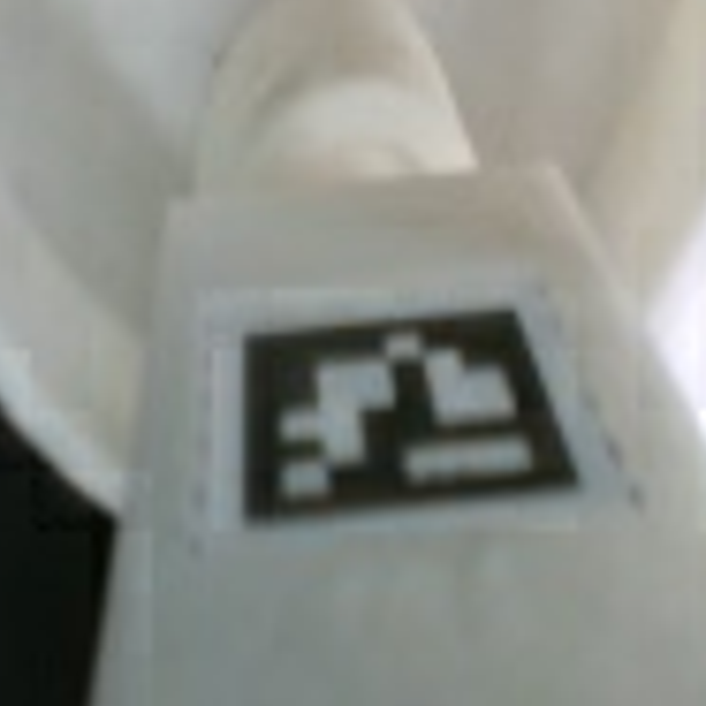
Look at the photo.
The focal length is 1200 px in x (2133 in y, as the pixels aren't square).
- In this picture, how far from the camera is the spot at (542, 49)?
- ~164 mm
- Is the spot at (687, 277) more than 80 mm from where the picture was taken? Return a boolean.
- True
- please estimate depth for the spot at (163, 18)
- ~149 mm
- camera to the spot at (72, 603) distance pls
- ~158 mm
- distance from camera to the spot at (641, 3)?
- ~165 mm
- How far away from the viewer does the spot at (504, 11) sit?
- ~163 mm
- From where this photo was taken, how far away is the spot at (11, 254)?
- ~139 mm
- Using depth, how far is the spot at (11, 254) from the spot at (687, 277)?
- ~81 mm
